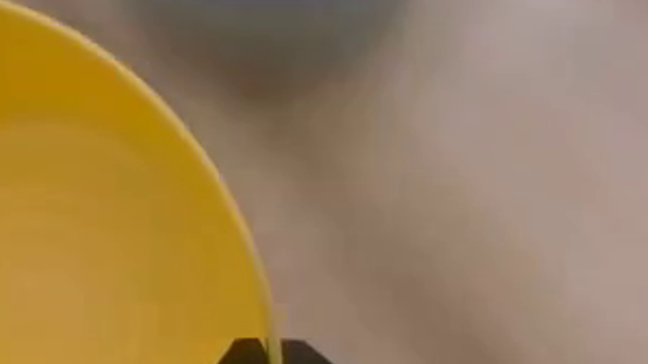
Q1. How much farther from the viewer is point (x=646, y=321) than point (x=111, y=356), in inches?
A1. 5.7

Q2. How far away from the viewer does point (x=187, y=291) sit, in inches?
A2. 4.9

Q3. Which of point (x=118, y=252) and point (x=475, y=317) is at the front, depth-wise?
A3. point (x=118, y=252)

